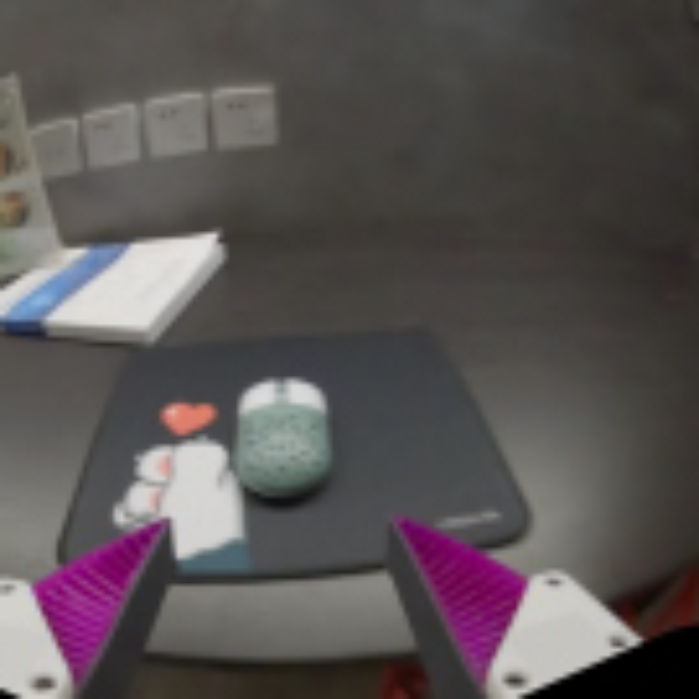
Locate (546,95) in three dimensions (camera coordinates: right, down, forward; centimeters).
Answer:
(37.8, -44.8, 66.4)

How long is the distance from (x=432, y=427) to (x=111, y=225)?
64.4cm

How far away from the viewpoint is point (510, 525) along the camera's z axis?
272 mm

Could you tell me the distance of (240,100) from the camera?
615 mm

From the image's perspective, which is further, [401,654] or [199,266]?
[199,266]

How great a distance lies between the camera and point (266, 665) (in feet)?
0.664

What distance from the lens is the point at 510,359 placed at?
0.447 metres

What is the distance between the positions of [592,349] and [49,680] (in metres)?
0.540

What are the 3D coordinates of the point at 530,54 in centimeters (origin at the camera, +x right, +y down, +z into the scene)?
(34.7, -50.8, 62.0)

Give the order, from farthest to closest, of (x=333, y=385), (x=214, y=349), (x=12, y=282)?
(x=12, y=282)
(x=214, y=349)
(x=333, y=385)

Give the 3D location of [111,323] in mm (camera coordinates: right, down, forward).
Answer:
(-260, -29, 449)

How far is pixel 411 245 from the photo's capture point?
722 mm

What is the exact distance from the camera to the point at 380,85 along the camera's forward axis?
63.5 centimetres

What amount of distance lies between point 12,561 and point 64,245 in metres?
0.654

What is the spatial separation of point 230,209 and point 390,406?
1.620ft

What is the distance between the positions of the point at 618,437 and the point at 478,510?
0.169 m

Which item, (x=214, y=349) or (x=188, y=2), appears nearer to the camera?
(x=214, y=349)

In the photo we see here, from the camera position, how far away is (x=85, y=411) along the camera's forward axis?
35.6 cm

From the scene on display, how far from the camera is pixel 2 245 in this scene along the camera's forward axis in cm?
59.3

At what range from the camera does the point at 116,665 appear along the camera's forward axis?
0.074m

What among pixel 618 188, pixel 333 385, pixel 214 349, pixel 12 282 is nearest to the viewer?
pixel 333 385

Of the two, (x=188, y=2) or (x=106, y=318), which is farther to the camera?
(x=188, y=2)

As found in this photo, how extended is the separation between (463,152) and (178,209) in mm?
496
